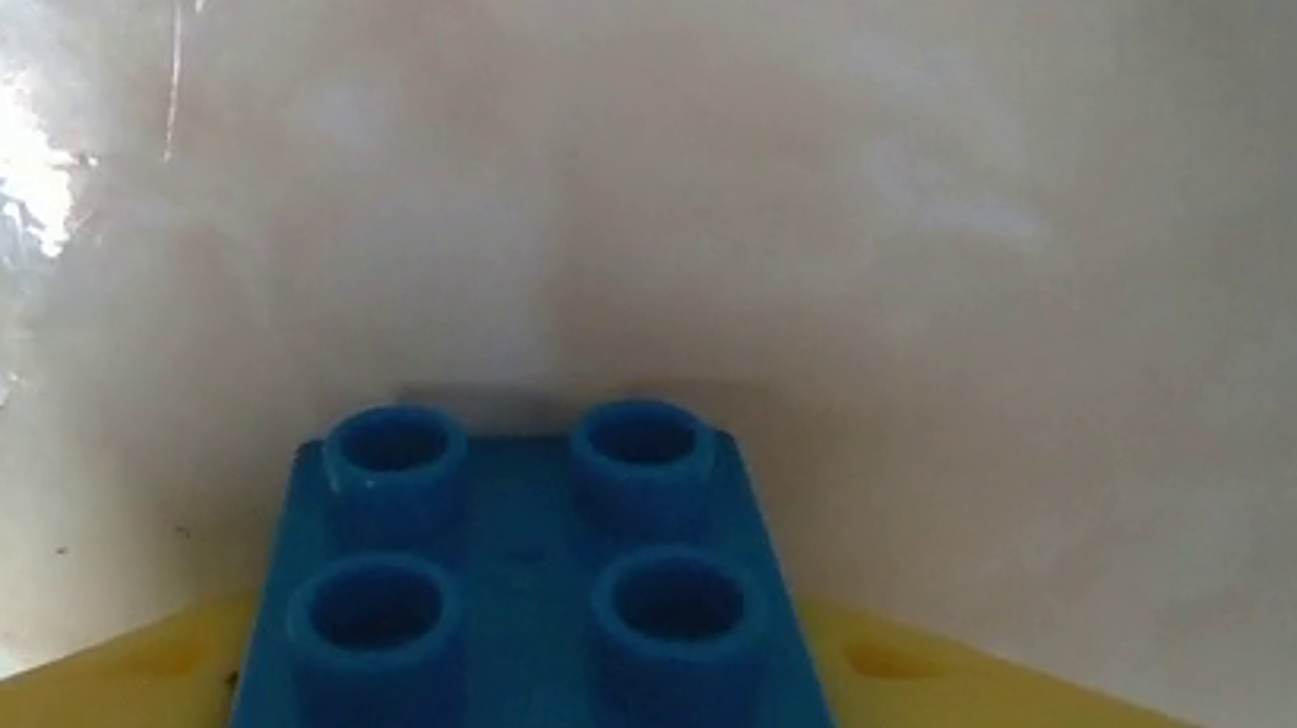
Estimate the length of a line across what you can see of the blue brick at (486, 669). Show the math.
Real span ≈ 3.2 cm
Edges: (245, 669), (811, 669)
Span in the image = 811 - 245 = 566 px
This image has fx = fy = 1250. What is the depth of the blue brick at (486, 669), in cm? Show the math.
Distance = focal length * real span / span in the image = 1250 * 3.2 / 566 = 7.1 cm
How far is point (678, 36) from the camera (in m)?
0.08
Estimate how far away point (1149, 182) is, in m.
0.09
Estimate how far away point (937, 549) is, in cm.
9.5
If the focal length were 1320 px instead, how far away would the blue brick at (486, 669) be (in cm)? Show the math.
Distance = focal length * real span / span in the image = 1320 * 3.2 / 566 = 7.5 cm
